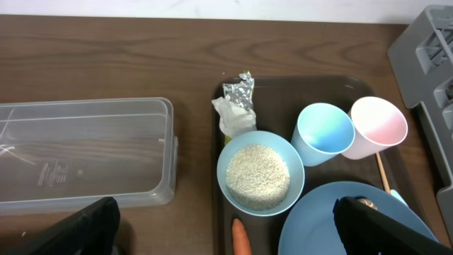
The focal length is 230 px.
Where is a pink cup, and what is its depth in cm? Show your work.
Position in the image: (378, 119)
Edges: (373, 153), (381, 98)
Size in the image = √((381 - 373)² + (153 - 98)²) = 56 px
Real size ≈ 8.0 cm
Distance from the camera = focal length × real size / size in the image = 230 × 8.0 / 56 = 32.9 cm
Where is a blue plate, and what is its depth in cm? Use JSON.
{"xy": [308, 236], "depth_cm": 31.4}
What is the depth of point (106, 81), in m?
0.443
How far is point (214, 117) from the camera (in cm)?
40.5
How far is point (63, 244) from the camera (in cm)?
6.4
